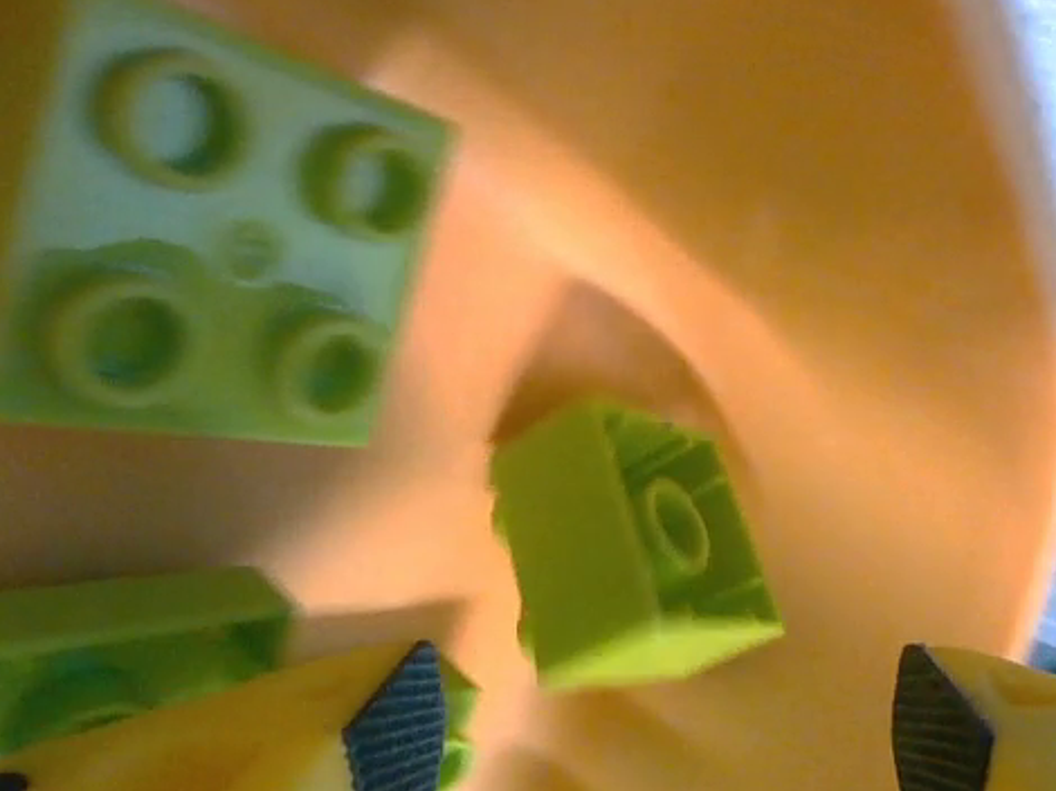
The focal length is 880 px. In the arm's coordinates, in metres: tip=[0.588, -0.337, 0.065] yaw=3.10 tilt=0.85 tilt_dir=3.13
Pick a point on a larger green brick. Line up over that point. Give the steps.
Larger green brick: pixel (207, 246)
Where the gripper would land: (443, 533)
Error right in the image ~ -0.026 m
Error up in the image ~ 0.049 m
Image right, in the arm's axes = (cos(yaw), sin(yaw)) = (cos(3.10), sin(3.10)) = (-0.999, 0.042)
Image up, in the arm's axes = (-sin(yaw), cos(yaw)) = (-0.042, -0.999)
Move = error right * image right + error up * image up = -0.026 * (-0.999, 0.042) + 0.049 * (-0.042, -0.999) = (0.024, -0.050) m
Goal = tip + move = (0.588, -0.337) + (0.024, -0.050) = (0.612, -0.387) m
Distance to move = sqrt(0.024**2 + (-0.050)**2) = 0.055 m
Lined up to begin with (within 0.02 m)? 0.055 >= 0.02, so no
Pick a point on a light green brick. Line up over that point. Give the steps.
Light green brick: pixel (634, 544)
Where the gripper would land: (443, 533)
Error right in the image ~ 0.011 m
Error up in the image ~ 0.005 m
Image right, in the arm's axes = (cos(yaw), sin(yaw)) = (cos(3.10), sin(3.10)) = (-0.999, 0.042)
Image up, in the arm's axes = (-sin(yaw), cos(yaw)) = (-0.042, -0.999)
Move = error right * image right + error up * image up = 0.011 * (-0.999, 0.042) + 0.005 * (-0.042, -0.999) = (-0.011, -0.005) m
Goal = tip + move = (0.588, -0.337) + (-0.011, -0.005) = (0.577, -0.342) m
Distance to move = sqrt((-0.011)**2 + (-0.005)**2) = 0.012 m
Lined up to begin with (within 0.02 m)? 0.012 < 0.02, so yes
